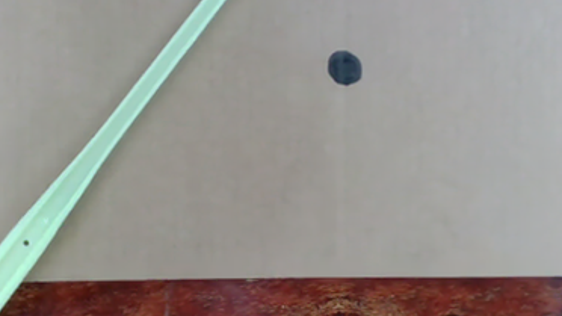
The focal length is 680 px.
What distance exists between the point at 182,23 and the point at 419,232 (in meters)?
0.200

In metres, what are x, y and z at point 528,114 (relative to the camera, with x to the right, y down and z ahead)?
(0.159, -0.028, 0.452)

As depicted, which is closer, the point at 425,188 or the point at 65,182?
the point at 65,182

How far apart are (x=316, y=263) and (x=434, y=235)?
0.078 metres

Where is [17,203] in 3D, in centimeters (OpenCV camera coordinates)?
(-16.2, 2.8, 41.2)

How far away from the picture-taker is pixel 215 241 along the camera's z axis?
0.425 m

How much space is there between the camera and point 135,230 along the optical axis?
42.0cm

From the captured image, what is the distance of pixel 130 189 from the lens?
0.420 meters

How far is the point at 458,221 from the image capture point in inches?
17.54

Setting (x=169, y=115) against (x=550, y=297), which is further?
(x=550, y=297)

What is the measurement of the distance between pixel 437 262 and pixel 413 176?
58 millimetres

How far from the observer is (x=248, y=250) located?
42.8 cm

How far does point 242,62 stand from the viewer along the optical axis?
0.429 m

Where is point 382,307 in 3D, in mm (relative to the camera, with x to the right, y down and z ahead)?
(66, 97, 443)

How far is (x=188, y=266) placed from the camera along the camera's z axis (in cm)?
42.3

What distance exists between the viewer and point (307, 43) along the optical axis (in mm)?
434

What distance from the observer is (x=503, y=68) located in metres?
0.450

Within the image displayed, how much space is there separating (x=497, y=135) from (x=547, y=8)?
88mm

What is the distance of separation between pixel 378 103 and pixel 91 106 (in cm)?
18.0

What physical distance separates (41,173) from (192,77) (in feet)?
0.361
